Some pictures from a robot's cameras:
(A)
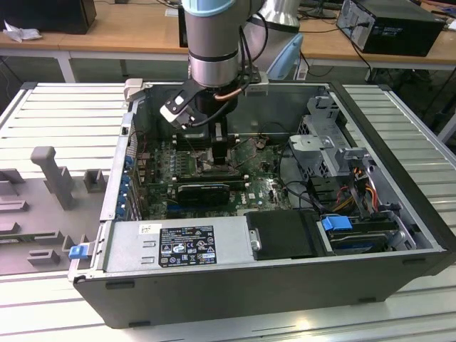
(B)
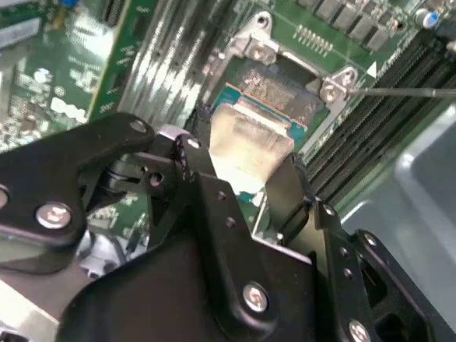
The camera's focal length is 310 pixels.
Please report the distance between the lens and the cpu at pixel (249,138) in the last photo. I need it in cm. About 14.4 cm.
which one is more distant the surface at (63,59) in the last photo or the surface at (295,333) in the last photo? The surface at (63,59) in the last photo.
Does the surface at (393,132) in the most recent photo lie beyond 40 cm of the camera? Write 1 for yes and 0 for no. 0
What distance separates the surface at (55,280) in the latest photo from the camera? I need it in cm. About 5.9 cm.
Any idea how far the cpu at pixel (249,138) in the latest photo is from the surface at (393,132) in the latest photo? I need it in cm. About 10.0 cm.
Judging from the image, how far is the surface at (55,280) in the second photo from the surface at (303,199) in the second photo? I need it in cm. About 9.2 cm.
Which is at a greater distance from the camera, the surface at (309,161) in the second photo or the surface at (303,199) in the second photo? The surface at (309,161) in the second photo.
